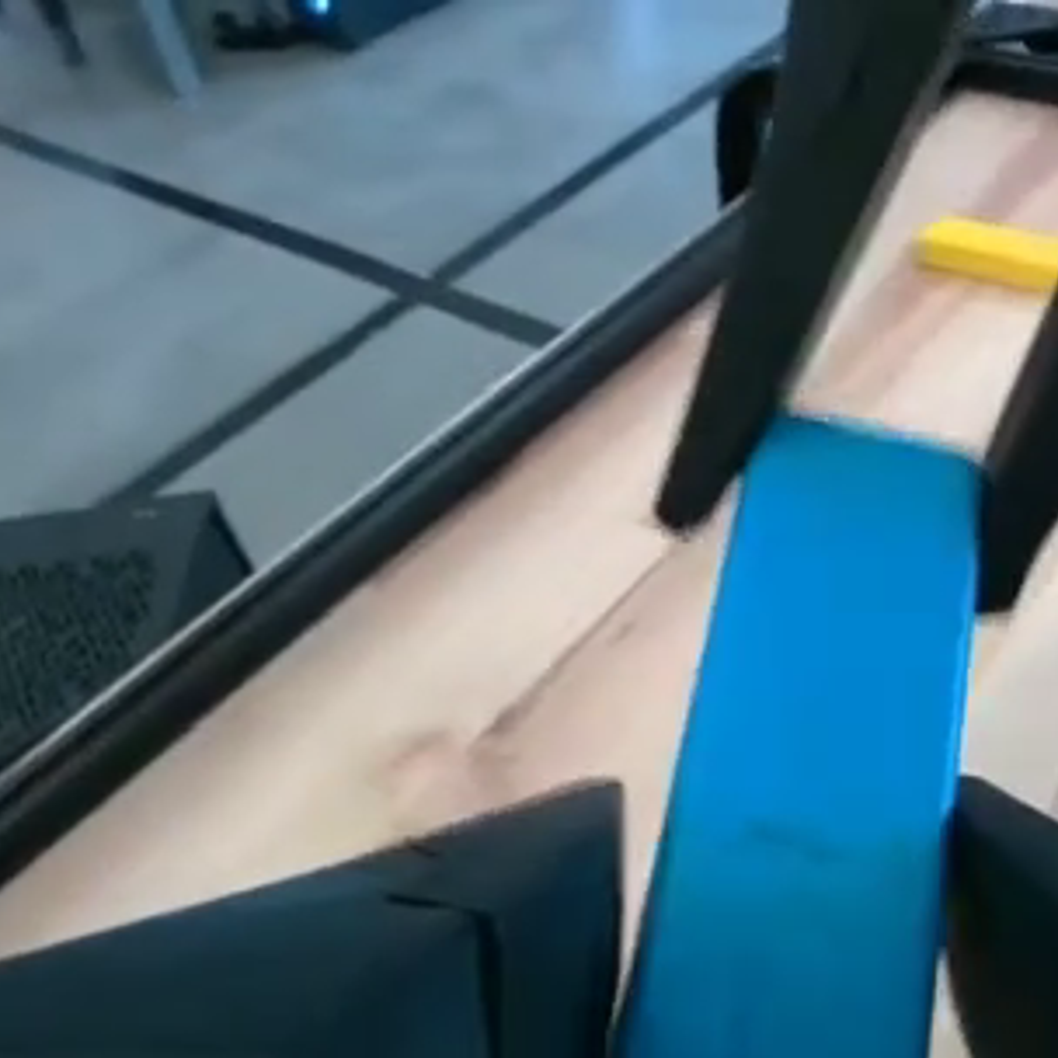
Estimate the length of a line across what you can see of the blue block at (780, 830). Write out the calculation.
Physical span: about 2.4 cm
Opposite edges: (668, 812), (946, 858)
Span in pixels = sqrt((946 - 668)^2 + (858 - 812)^2) = 282 px
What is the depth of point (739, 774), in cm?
10.0
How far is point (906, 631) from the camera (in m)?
0.11
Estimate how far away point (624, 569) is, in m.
0.45
